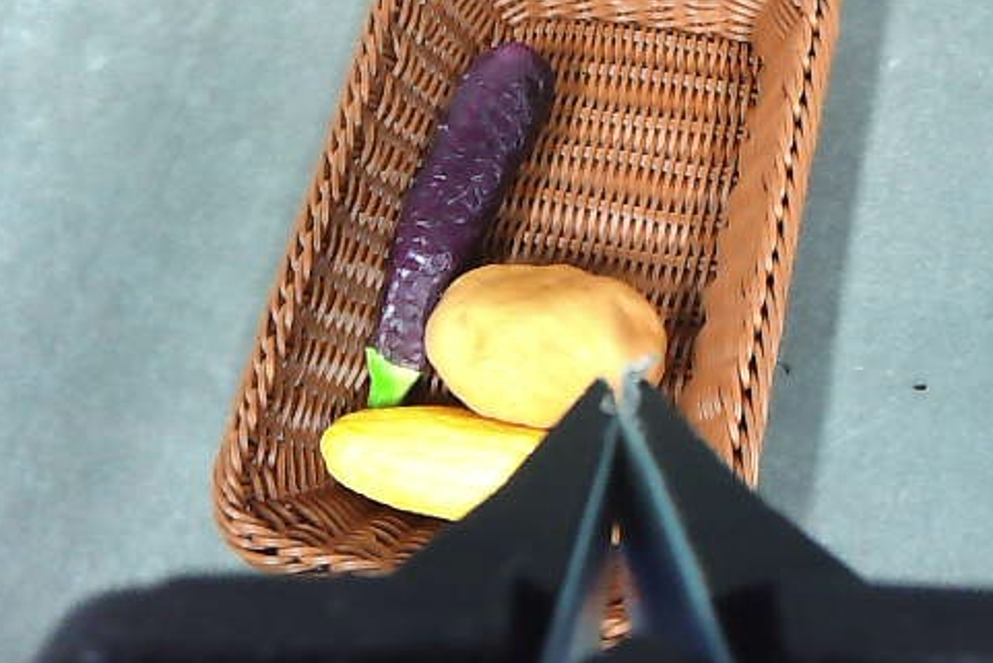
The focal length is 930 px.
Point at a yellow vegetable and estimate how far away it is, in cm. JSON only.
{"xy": [426, 457], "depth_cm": 33.8}
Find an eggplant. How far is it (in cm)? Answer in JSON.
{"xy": [455, 215], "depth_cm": 37.1}
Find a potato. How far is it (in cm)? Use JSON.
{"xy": [543, 341], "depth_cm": 32.5}
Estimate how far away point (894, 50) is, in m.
0.422
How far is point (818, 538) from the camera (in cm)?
36.0
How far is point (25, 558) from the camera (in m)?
0.400
